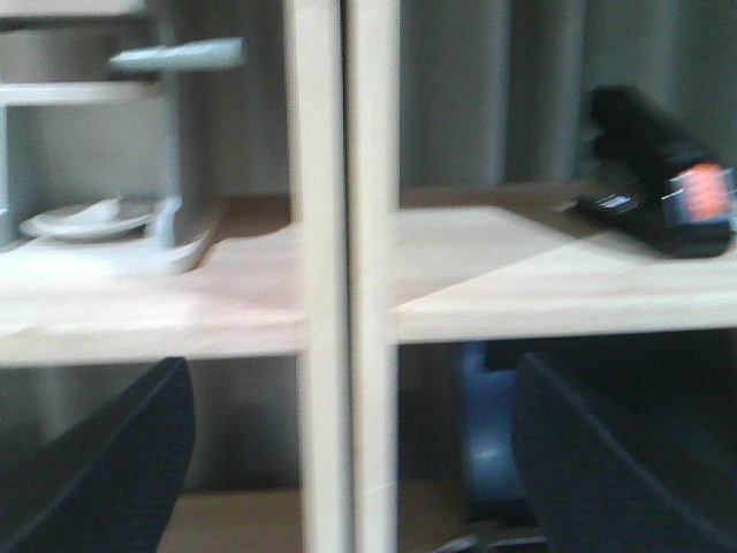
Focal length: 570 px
Is the dish inside 6 inches of the manipulator's finger tips? True or false?

false

Work out how far left or right the stapler is from the claw.

The lateral offset of the stapler from the gripper fingertips is 7.4 inches to the right.

Approach-axis distance from fingertips to the vertical wooden post, please.

Moving straight along its axis, the tool tip reaches the level of the vertical wooden post after 5.5 inches.

Along the tool's pointing axis, how far past the tip is the stapler?

Ignoring sideways offset, the stapler is ahead of the fingertips along the approach axis by 9.1 inches.

